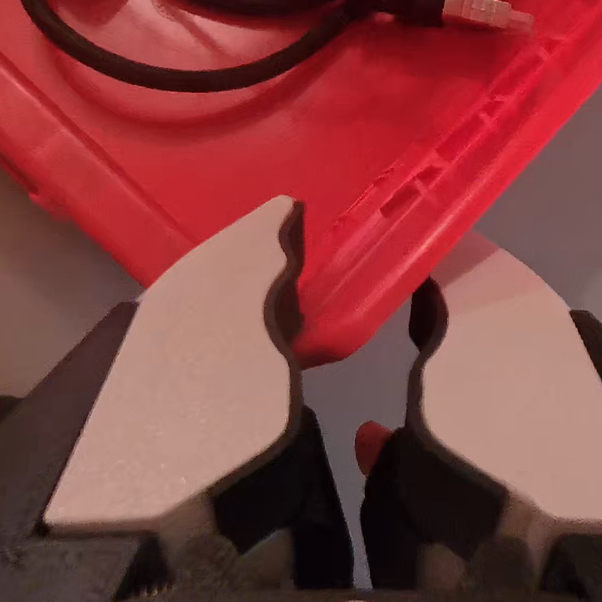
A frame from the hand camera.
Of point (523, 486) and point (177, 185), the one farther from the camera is point (177, 185).
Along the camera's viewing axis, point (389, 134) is 194 millimetres out.
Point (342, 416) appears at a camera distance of 190 millimetres.
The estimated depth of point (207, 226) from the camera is 185 millimetres.
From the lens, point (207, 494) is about 70 millimetres away.
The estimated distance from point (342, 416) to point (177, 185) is 92 millimetres.
